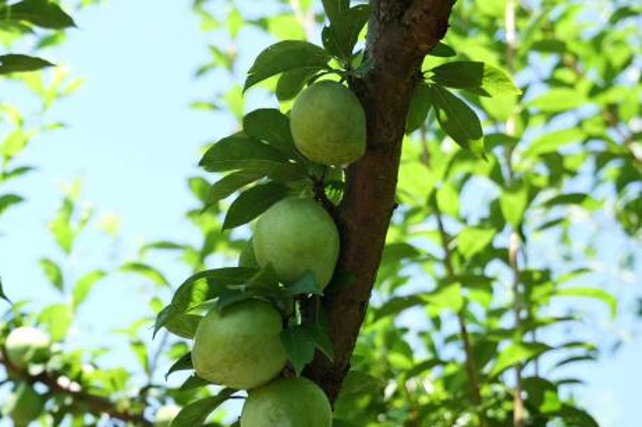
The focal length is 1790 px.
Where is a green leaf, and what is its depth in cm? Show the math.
Position in the image: (202, 289)
Edge pixels: (156, 316), (252, 267)
Size in pixels = √((252 - 156)² + (316 - 267)²) = 108 px
Real size ≈ 6.0 cm
Distance from the camera = focal length · real size / size in pixels = 1790 · 6.0 / 108 = 99.4 cm
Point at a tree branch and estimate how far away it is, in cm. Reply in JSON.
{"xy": [89, 402], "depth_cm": 167.0}
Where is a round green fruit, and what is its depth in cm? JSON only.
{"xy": [286, 422], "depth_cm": 93.9}
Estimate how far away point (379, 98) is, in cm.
98.2
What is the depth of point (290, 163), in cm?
103.0
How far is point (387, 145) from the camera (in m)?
0.98
